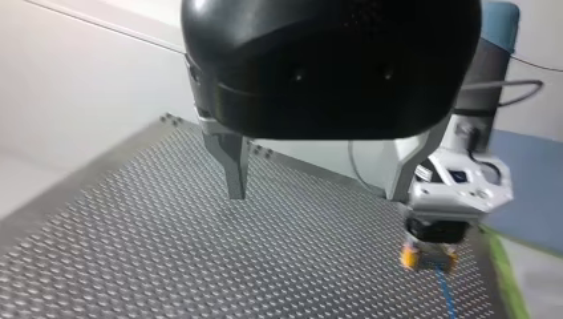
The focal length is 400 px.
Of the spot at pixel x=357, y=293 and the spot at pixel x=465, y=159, the spot at pixel x=465, y=159 is higher.
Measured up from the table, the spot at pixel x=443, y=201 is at 26 cm.
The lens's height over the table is 43 cm.
